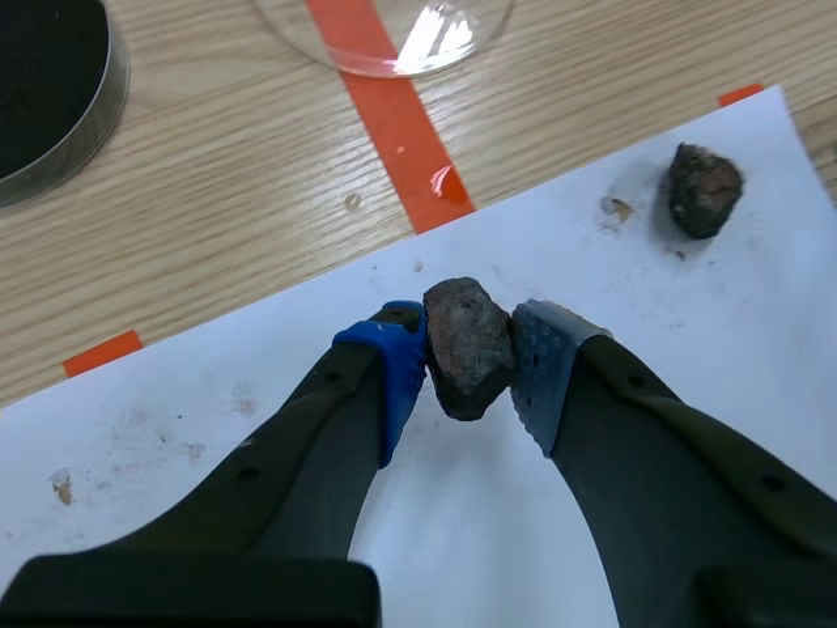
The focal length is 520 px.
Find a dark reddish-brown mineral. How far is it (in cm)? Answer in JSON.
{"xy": [467, 344], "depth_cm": 12.9}
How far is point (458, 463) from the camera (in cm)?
14.2
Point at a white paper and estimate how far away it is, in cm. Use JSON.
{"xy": [263, 394], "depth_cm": 13.9}
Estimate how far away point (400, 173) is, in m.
0.16
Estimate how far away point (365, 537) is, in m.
0.14
